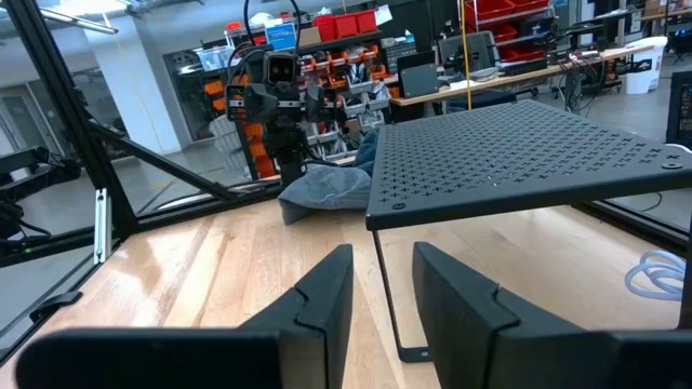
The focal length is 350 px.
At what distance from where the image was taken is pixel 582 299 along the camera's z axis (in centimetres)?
31.2

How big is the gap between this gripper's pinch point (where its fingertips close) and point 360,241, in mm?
399

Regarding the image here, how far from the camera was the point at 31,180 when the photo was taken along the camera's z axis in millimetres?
698

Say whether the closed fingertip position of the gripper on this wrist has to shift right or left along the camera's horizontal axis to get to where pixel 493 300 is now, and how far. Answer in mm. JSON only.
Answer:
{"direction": "right", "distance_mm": 18}

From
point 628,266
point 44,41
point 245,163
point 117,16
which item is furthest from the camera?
point 117,16

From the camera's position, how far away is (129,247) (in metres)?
0.70

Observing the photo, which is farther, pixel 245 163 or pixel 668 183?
pixel 245 163

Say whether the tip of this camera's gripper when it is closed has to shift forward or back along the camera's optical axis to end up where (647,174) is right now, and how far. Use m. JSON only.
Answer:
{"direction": "forward", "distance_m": 0.065}

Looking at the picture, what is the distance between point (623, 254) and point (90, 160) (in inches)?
33.66

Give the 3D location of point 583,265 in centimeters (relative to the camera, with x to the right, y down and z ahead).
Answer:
(23.8, 6.9, 34.9)

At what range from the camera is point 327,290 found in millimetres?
73

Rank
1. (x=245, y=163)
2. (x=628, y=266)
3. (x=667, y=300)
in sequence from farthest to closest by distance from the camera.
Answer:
(x=245, y=163) → (x=628, y=266) → (x=667, y=300)

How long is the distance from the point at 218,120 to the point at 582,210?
109.90 inches

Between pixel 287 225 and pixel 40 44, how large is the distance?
0.52 m

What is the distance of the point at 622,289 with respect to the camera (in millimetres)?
315

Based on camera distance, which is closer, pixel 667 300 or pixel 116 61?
pixel 667 300

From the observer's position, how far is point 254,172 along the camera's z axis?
294.0 cm

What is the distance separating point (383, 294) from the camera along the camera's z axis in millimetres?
376

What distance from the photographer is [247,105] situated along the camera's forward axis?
1.772 ft

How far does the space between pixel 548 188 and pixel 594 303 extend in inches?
7.61

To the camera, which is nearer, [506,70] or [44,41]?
[44,41]

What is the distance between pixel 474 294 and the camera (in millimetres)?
70

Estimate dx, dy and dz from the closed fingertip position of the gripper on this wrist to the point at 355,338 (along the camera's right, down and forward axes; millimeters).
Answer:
(-3, 113, 215)

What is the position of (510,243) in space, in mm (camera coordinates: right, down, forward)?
(194, 55, 412)

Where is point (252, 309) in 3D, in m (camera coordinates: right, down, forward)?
(-0.112, 0.133, 0.412)

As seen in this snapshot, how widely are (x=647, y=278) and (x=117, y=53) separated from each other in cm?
611.8

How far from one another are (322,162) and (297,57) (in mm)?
235
